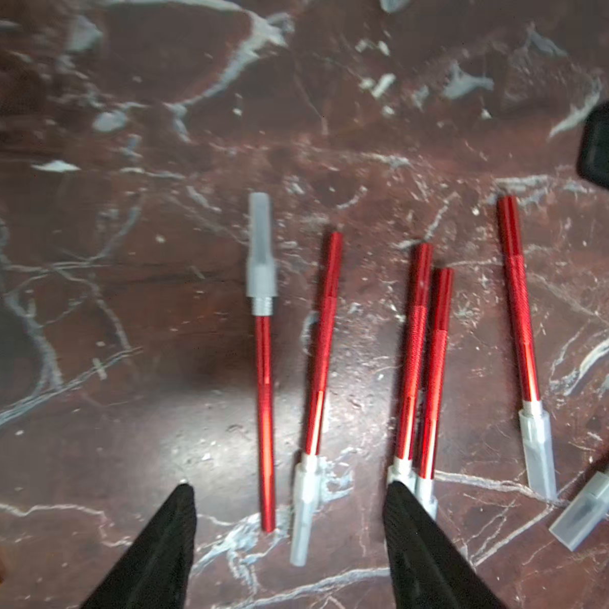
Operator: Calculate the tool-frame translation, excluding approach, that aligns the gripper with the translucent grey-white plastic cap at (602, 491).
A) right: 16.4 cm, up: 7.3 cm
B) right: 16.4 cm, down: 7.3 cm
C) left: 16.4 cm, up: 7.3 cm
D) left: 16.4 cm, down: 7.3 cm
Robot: B)
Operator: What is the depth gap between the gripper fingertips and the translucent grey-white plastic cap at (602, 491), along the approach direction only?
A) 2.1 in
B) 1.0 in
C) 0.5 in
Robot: A)
